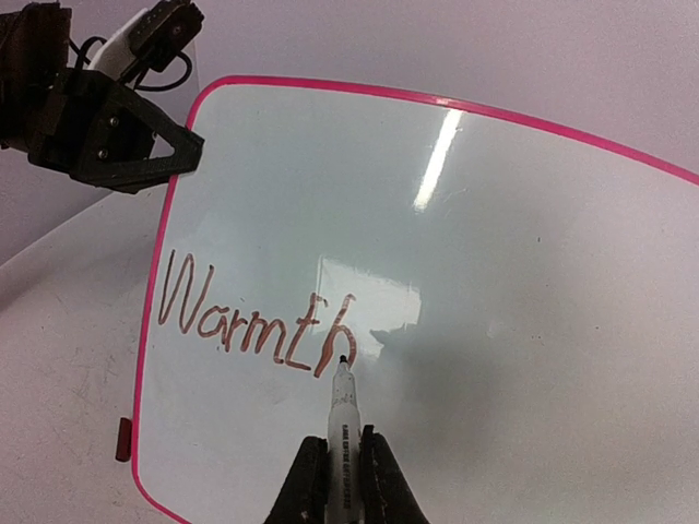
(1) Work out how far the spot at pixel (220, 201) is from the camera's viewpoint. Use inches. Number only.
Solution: 8.0
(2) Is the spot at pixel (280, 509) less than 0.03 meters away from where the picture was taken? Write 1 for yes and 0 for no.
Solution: 0
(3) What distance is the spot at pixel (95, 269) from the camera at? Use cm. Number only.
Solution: 47.4
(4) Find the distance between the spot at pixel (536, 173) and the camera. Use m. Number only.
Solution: 0.160
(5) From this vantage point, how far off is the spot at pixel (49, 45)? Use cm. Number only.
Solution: 18.7
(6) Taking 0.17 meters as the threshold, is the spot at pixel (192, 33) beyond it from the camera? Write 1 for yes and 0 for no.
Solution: 1
